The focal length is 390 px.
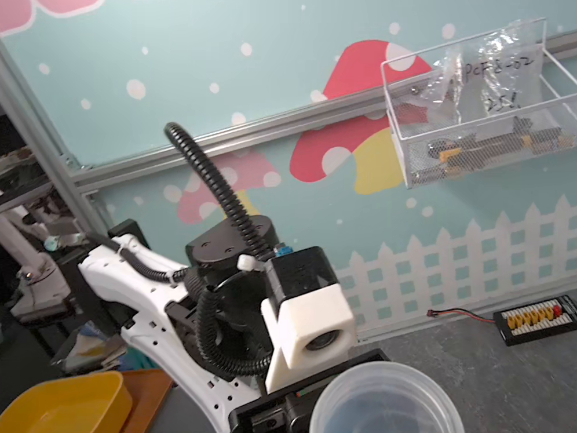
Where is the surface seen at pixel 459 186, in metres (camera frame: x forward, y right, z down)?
(0.688, 0.323, -0.053)

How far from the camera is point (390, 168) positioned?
68.5 cm

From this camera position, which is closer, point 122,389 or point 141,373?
point 122,389

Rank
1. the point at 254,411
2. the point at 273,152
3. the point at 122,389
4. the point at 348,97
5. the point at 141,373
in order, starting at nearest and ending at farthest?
the point at 254,411
the point at 348,97
the point at 273,152
the point at 122,389
the point at 141,373

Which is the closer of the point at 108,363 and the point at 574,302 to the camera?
the point at 574,302

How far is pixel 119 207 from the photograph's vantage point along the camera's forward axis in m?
0.768

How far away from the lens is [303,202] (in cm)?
72.6

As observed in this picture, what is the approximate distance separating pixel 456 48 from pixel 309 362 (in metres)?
0.530

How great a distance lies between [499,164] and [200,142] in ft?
1.524

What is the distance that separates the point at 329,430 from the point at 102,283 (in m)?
0.403

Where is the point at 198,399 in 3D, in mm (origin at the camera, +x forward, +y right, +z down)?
(510, -109, 218)

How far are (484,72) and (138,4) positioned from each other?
50.4 centimetres

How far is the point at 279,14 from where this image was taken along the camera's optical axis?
0.608 m

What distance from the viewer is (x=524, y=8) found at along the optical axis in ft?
1.842

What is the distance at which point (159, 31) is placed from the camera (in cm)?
63.7

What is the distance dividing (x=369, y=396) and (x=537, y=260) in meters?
0.785

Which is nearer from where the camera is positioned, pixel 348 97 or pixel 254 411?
pixel 254 411

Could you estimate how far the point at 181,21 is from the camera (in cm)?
62.9

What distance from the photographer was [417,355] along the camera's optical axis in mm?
677

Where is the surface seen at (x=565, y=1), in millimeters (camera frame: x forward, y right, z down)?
(550, 424, -308)

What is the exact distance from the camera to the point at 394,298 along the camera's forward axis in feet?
2.628

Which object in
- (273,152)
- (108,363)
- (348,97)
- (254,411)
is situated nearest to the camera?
(254,411)

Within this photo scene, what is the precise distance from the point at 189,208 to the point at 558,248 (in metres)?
0.741
